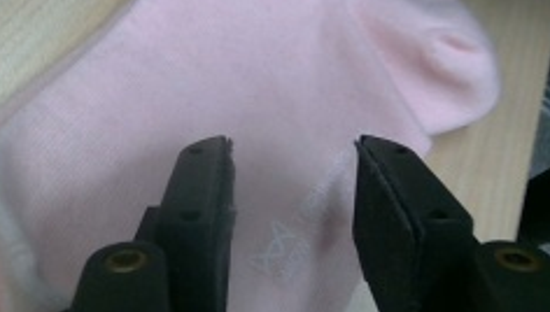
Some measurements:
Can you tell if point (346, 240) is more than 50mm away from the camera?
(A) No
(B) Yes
B
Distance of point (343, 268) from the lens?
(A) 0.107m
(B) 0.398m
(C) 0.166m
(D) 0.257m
A
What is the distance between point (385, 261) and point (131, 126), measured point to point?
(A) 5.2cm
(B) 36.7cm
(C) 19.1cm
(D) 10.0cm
A
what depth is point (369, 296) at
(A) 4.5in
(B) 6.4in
A
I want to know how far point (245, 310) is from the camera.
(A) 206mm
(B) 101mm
B
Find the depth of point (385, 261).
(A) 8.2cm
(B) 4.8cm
A
